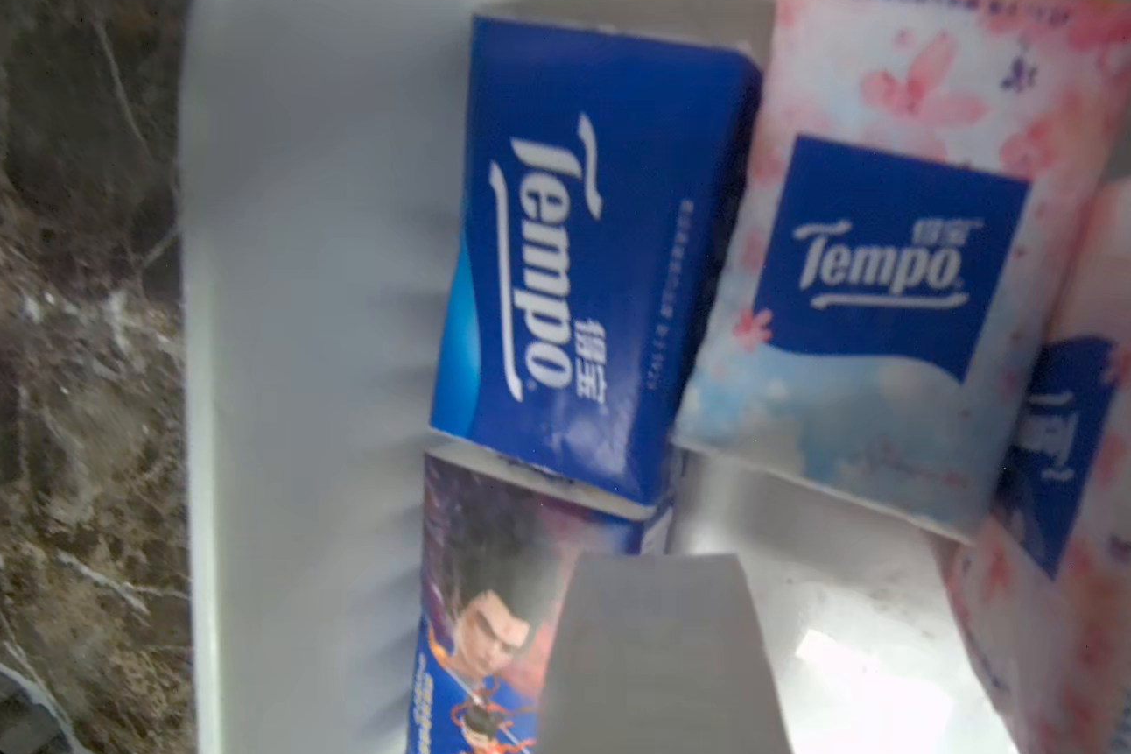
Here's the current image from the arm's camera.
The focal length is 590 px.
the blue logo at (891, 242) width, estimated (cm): 3.3
